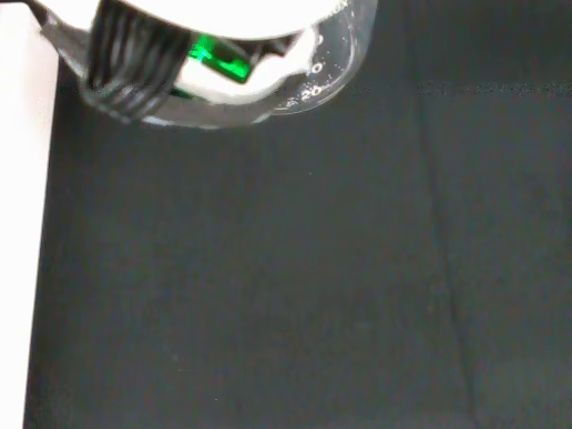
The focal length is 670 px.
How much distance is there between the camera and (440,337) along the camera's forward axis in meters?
0.355

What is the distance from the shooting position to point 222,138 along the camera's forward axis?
1.303ft

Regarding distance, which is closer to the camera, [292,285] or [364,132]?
[292,285]

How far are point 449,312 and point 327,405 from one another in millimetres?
82

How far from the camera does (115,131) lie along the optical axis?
39.8 centimetres

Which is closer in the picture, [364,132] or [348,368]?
[348,368]

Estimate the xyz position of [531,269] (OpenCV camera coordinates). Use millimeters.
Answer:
(133, 30, 367)

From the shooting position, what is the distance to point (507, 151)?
0.393 m

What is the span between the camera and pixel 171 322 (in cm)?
35.9

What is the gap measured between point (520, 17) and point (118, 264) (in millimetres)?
286

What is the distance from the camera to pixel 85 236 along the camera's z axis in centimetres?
37.6

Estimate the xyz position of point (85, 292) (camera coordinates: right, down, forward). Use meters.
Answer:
(-0.107, 0.042, 0.365)

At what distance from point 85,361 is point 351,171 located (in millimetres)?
178

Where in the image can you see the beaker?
[333,50]

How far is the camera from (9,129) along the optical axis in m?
0.340

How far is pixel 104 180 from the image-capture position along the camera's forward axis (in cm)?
38.8

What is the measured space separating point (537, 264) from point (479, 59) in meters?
0.131

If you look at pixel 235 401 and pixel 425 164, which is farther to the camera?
pixel 425 164
